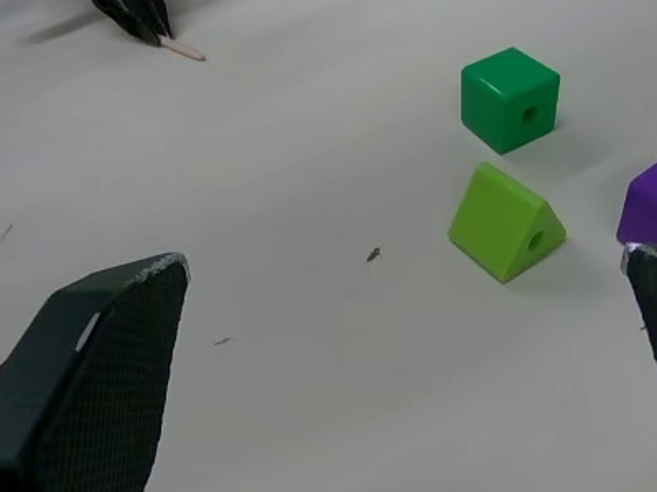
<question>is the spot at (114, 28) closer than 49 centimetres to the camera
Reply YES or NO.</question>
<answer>YES</answer>
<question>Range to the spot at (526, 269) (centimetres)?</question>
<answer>23.3 centimetres</answer>
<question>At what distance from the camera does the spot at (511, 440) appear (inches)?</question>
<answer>7.4 inches</answer>
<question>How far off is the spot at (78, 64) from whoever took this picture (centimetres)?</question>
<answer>37.1 centimetres</answer>
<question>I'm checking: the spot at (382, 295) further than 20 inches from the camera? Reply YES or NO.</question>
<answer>NO</answer>
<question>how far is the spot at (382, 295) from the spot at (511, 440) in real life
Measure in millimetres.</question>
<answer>69 millimetres</answer>
